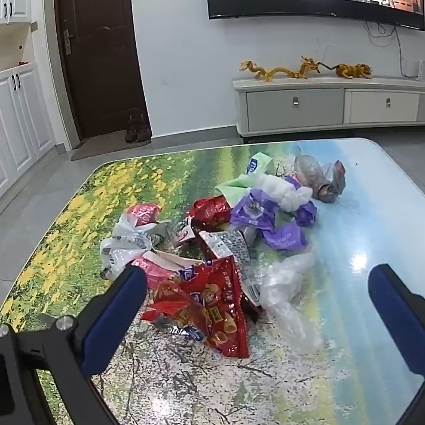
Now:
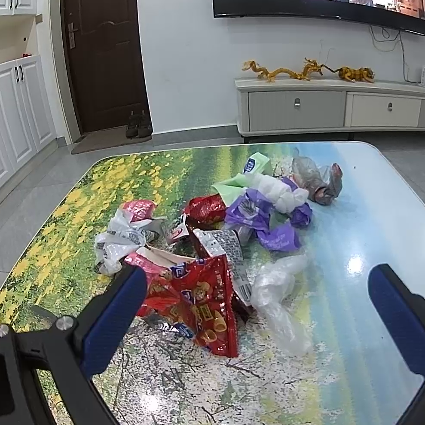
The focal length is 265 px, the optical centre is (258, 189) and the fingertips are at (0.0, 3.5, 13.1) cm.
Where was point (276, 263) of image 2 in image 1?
[283, 262]
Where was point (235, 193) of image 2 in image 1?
[239, 193]
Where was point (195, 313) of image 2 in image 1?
[205, 315]
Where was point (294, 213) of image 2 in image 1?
[299, 211]
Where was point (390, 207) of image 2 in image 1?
[393, 203]
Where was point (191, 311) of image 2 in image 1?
[201, 313]
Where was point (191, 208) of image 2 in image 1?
[196, 210]
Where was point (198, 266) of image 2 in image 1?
[206, 268]
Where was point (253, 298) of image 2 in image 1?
[262, 297]
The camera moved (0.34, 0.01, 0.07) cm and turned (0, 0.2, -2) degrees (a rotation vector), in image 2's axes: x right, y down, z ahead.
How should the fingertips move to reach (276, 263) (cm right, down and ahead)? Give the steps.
Match in image 1: (283, 262)
Lens distortion: small
Without the rotation = (283, 262) rotated by (0, -0.2, 2) degrees = (280, 263)
Parallax in x = 280 − 276 = 4 px, too small to triangulate
Depth by eye ≈ 22.1 cm
Right of the camera ≈ 1.6 cm
Down from the camera ≈ 6.4 cm
From the fingertips = (right, down, depth) − fingertips = (1.6, 6.4, 22.1) − (0.0, 3.5, 13.1) = (1.6, 2.9, 9.0) cm
Between the fingers? no
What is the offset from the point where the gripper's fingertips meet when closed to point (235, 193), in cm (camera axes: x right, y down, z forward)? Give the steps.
Match in image 1: (239, 193)
Lens distortion: small
Without the rotation = (239, 193) rotated by (0, -0.2, 2) degrees = (238, 192)
Parallax in x = 238 − 235 = 3 px, too small to triangulate
Depth by eye ≈ 31.3 cm
Right of the camera = (x − centre x) × depth / focal length = (235 − 258) × 31.3 / 265 = -2.7 cm
Down from the camera = (y − centre y) × depth / focal length = (193 − 189) × 31.3 / 265 = 0.5 cm
From the fingertips = (right, down, depth) − fingertips = (-2.7, 0.5, 31.3) − (0.0, 3.5, 13.1) = (-2.7, -3.0, 18.2) cm
Between the fingers? no
